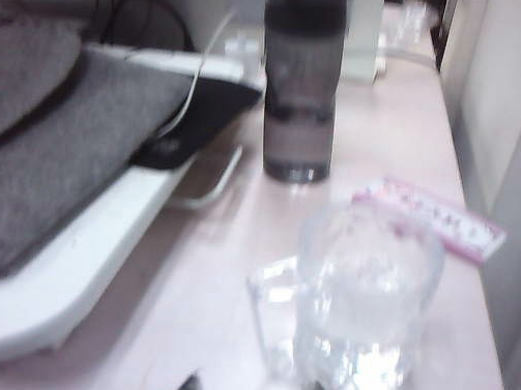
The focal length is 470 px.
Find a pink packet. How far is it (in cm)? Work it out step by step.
Position in the image: (439, 218)
Edge pixels: (371, 185), (495, 250)
Span in the image = sqrt((495 - 371)^2 + (250 - 185)^2) = 140 px
Actual span: about 12.9 cm
Depth = focal length * actual span / span in the image = 470 * 12.9 / 140 = 43.3 cm
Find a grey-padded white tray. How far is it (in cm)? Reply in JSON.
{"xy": [41, 160], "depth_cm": 35.3}
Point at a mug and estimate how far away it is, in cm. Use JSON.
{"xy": [367, 306], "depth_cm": 23.2}
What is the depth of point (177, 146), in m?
0.404
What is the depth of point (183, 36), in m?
0.674
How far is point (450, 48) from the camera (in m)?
0.767
